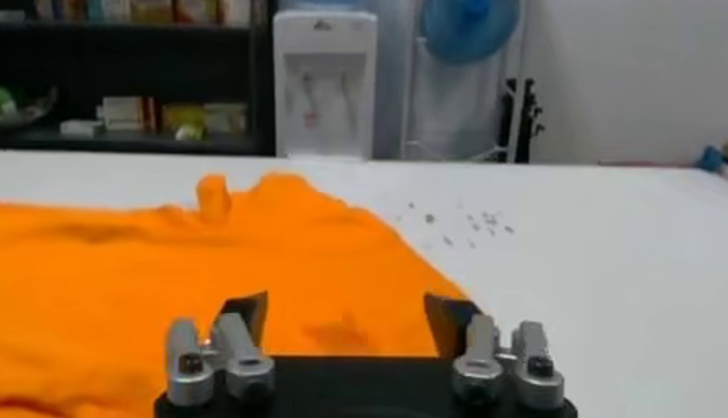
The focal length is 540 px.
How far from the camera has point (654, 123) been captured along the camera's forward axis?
1.92m

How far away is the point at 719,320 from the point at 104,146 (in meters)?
1.78

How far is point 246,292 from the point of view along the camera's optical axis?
372 millimetres

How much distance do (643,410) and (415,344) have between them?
0.12m

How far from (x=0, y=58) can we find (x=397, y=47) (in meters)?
1.46

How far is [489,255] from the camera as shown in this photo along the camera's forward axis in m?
0.44

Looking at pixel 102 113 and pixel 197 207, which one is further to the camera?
pixel 102 113

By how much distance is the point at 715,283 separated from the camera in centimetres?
41.7

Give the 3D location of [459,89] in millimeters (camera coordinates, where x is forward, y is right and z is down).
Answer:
(1880, 328, -418)

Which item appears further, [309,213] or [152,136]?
[152,136]

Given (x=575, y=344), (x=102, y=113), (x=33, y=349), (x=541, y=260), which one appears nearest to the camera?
(x=33, y=349)

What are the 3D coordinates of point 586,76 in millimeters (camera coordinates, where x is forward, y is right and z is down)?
(1852, 751, -451)

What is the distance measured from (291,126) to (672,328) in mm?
1330

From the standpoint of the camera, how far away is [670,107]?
1893 millimetres

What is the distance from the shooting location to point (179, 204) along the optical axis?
19.74 inches

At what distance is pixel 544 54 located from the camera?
182.2 centimetres

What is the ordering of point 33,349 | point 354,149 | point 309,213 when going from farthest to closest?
point 354,149 > point 309,213 > point 33,349

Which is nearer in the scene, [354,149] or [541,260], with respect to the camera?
[541,260]

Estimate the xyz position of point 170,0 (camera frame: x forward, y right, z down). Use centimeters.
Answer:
(167.3, -63.6, -68.2)

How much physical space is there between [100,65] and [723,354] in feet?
6.61

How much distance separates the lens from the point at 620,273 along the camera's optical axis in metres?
0.42

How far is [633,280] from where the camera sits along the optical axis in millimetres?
414

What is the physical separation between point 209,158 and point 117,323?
0.32 m
